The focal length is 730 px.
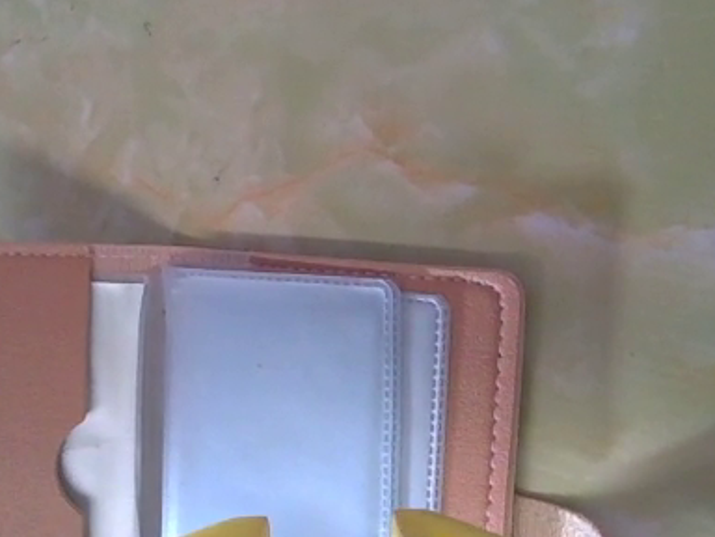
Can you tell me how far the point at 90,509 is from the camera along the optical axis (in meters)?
0.17

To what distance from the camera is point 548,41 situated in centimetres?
12.9

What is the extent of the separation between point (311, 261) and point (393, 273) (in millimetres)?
18

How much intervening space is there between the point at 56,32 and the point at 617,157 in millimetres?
147

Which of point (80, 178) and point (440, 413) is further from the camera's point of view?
point (80, 178)

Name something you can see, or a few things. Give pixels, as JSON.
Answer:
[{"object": "clear pocket", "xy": [274, 411]}]

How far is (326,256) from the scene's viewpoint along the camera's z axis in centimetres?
15.2

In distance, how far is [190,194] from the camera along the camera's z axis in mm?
169

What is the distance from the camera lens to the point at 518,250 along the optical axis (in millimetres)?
133

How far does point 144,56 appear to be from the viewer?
17.4 centimetres

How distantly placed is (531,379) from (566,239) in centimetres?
2.6

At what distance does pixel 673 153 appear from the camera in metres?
0.12

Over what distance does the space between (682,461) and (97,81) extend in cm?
15.6

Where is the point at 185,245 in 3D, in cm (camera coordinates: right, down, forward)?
(-4.0, -0.5, 16.8)

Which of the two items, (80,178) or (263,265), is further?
(80,178)

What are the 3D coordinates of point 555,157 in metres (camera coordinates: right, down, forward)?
(0.035, -0.019, 0.129)

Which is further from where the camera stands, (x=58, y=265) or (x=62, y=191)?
(x=62, y=191)

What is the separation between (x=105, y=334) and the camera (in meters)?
0.17
